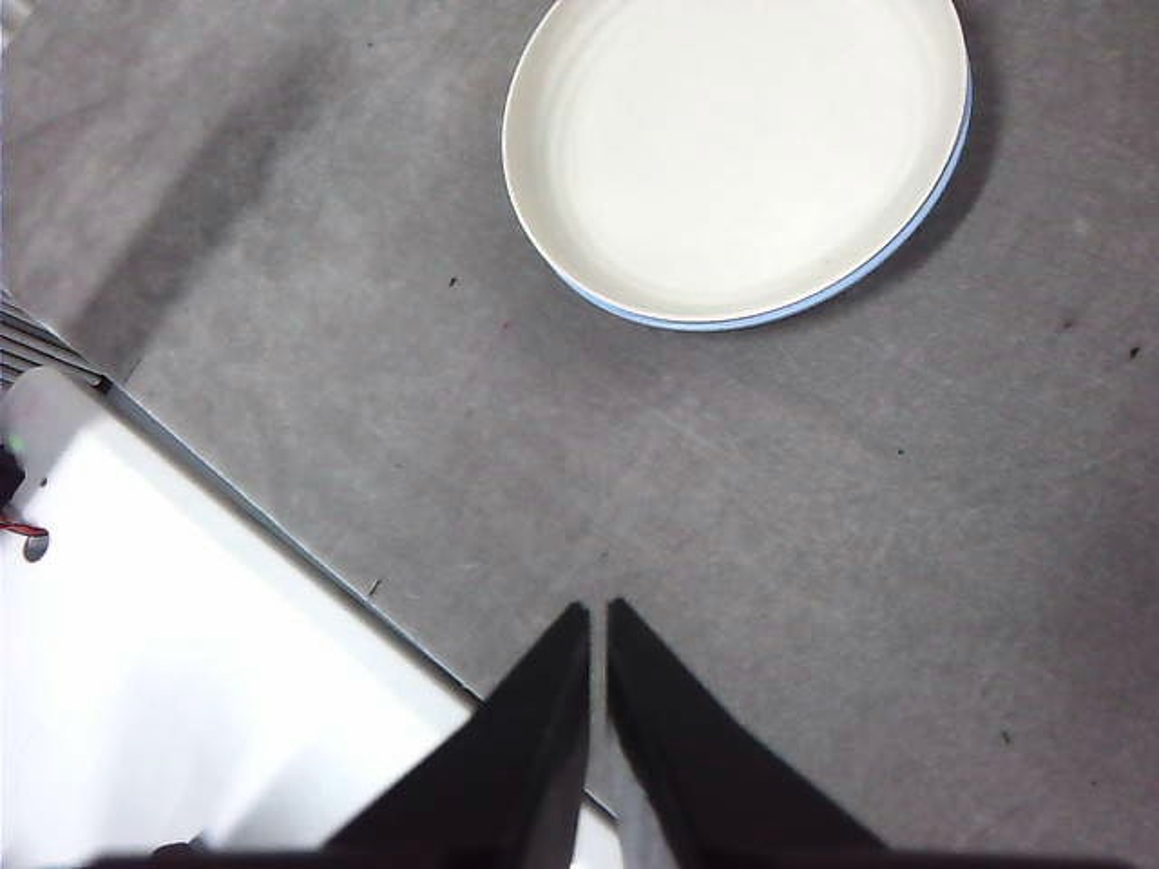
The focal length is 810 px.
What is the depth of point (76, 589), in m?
0.44
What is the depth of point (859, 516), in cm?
31.9
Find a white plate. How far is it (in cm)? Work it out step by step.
Position in the image: (734, 149)
Endpoints: (502, 165), (955, 165)
Size in the image = 955 - 502 = 453 px
Actual size ≈ 19.6 cm
Depth = focal length · actual size / size in the image = 810 · 19.6 / 453 = 35.0 cm
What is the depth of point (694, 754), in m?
0.08
